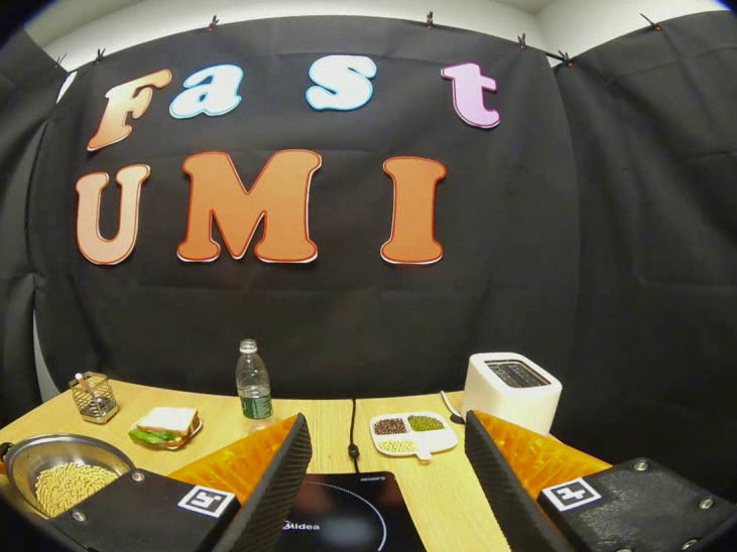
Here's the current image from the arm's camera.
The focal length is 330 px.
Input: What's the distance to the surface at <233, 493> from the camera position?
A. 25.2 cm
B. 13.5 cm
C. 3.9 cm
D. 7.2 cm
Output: D
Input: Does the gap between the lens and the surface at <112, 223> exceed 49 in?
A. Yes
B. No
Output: B
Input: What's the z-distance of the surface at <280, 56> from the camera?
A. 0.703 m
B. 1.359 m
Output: A
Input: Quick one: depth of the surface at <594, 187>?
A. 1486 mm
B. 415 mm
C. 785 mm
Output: C
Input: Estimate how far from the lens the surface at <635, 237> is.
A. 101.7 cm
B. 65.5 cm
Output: B
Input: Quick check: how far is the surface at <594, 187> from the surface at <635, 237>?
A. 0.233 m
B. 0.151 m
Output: A
